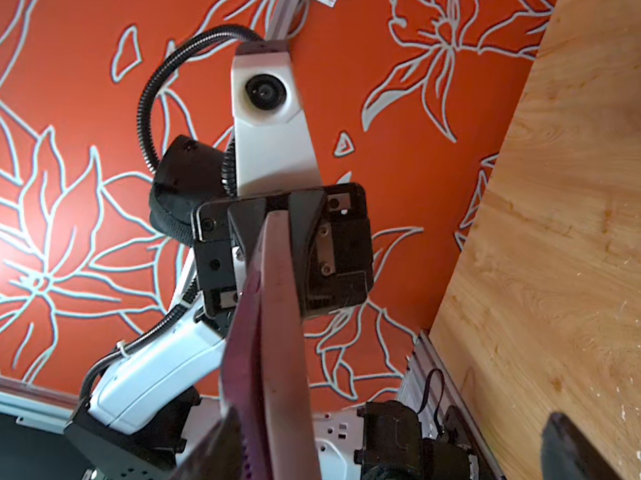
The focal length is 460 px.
The point at (x=526, y=232) has a depth from the camera of 0.59 metres.
Seen from the camera, the point at (x=200, y=171) lies at a depth of 0.35 metres.
From the look of it, the point at (x=457, y=469) is 0.54 metres from the camera.
